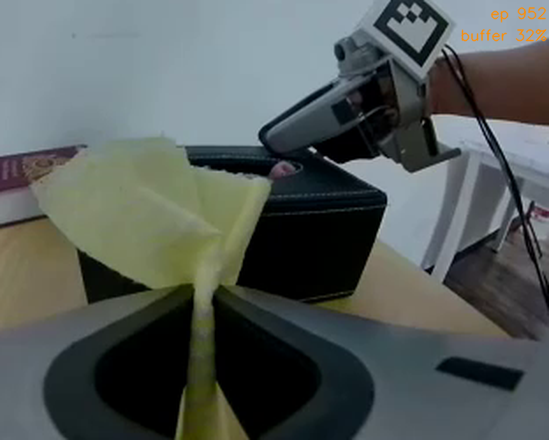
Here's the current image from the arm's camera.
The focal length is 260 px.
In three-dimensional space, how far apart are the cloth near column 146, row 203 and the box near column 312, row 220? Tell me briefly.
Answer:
Close to 101 millimetres.
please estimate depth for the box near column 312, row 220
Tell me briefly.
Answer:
Maybe 166 millimetres.
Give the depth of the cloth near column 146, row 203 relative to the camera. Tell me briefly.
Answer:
94 millimetres from the camera.
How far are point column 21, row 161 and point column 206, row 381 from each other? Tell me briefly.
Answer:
I'd say 375 millimetres.
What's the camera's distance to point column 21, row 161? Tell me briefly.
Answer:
Close to 252 millimetres.
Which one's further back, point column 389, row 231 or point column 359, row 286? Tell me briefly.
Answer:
Point column 389, row 231 is more distant.
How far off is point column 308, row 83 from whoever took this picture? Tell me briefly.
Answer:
599 millimetres from the camera.
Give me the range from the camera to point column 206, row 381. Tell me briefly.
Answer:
Roughly 103 millimetres.
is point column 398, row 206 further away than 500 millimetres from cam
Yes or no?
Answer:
yes
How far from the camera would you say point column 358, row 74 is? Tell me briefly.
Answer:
Somewhere near 214 millimetres.
